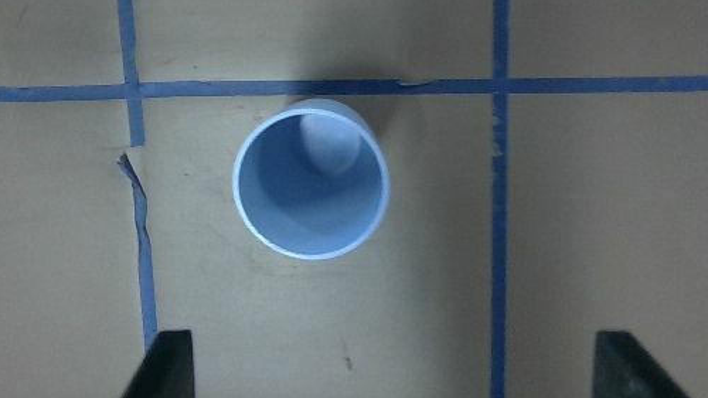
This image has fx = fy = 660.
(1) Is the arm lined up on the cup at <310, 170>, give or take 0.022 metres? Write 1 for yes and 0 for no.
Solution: 0
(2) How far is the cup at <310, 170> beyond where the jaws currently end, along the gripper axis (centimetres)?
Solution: 28.3
